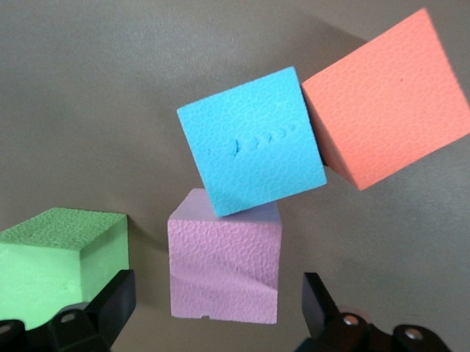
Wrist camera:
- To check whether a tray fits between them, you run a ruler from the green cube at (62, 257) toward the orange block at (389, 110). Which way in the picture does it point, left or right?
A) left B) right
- B
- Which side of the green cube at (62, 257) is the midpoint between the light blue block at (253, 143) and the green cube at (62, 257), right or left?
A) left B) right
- B
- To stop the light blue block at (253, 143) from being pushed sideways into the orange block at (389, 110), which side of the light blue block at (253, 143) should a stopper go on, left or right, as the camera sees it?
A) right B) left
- A
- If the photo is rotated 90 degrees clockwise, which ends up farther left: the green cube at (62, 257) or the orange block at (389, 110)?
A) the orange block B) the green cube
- B
